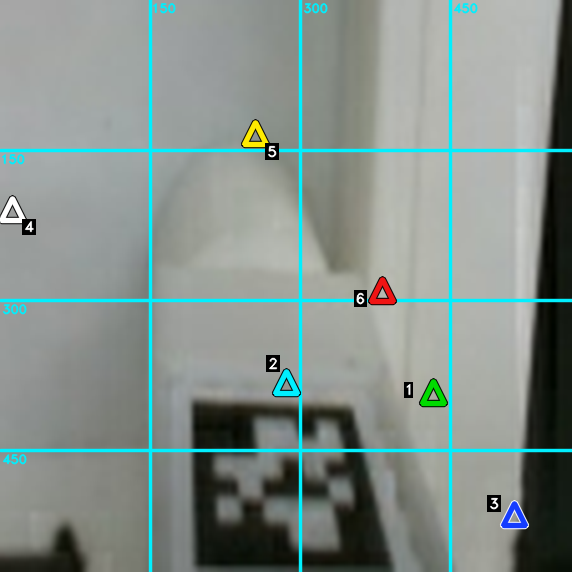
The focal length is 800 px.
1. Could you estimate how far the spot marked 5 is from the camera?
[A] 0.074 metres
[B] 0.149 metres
[B] 0.149 metres
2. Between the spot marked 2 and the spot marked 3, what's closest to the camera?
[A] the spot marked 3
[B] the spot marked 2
[B] the spot marked 2
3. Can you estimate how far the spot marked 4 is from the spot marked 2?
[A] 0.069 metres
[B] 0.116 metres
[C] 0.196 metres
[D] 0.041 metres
[A] 0.069 metres
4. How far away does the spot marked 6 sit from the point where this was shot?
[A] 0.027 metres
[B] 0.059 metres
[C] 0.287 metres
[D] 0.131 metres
[D] 0.131 metres
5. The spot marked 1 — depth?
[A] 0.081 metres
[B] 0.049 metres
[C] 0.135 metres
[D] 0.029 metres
[C] 0.135 metres
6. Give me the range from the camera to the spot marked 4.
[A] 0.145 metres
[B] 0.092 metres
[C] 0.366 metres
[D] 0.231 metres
[A] 0.145 metres
